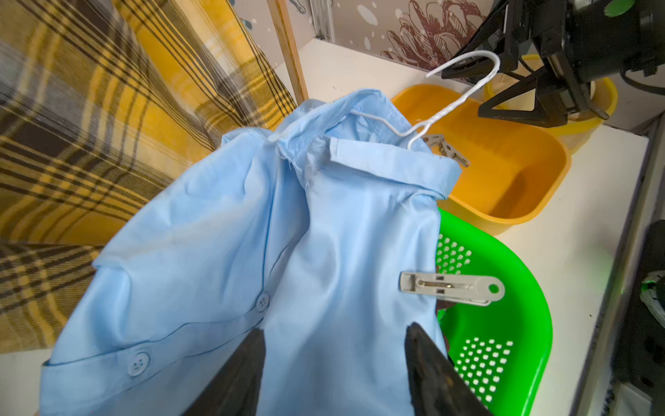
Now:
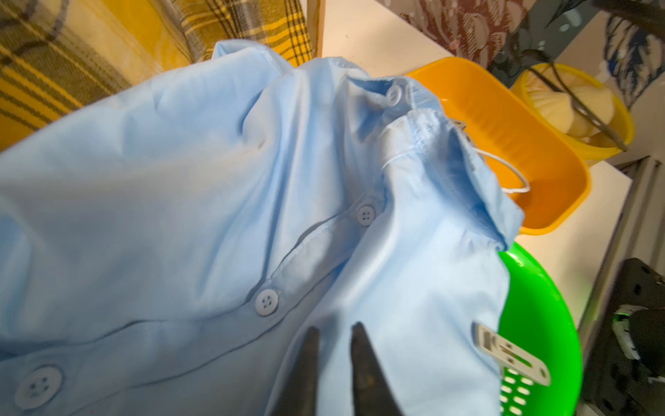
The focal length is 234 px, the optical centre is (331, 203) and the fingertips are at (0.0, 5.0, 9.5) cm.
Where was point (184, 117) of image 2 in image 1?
[204, 192]
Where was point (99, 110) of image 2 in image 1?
[155, 202]
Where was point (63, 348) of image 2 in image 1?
[148, 343]
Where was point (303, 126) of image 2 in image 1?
[279, 176]
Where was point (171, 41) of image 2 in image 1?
[196, 143]
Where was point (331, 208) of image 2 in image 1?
[301, 227]
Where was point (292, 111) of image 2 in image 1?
[275, 167]
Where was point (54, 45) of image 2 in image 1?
[131, 172]
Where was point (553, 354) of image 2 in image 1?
[524, 317]
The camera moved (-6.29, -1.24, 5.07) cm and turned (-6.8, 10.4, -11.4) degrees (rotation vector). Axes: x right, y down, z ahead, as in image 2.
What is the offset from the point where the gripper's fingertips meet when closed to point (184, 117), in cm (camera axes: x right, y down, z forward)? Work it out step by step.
Match in image 1: (204, 192)
Lens distortion: small
With the camera's turn undone = (204, 192) rotated by (6.8, -10.4, 11.4) degrees = (148, 127)
Disparity in x = 148 - 184 = -36 px
Pixels from centre = 148 - 331 = -183 px
Depth = (focal length * move right - pixels from centre * move ahead) / disparity = (234 * (-6.29) - (-183) * 5.07) / (-36) = (-1471.86 - (-927.81)) / (-36) = -544.05 / (-36) = 15.1 cm
Right of the camera: about -9.5 cm
Down from the camera: about -5.2 cm
Offset = (right, down, depth) - fingertips = (-9.5, -5.2, 15.1) - (0.0, 5.0, 9.5) = (-9.5, -10.2, 5.6) cm
Is that point where the fingertips would close? no
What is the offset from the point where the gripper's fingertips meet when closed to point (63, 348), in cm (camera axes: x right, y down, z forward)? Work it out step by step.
Match in image 1: (148, 343)
Lens distortion: small, but non-square pixels can throw off triangulation
Depth by eye: about 9.8 cm
Right of the camera: about -11.3 cm
Down from the camera: about 5.7 cm
Offset = (right, down, depth) - fingertips = (-11.3, 5.7, 9.8) - (0.0, 5.0, 9.5) = (-11.3, 0.7, 0.3) cm
Is that point where the fingertips would close? no
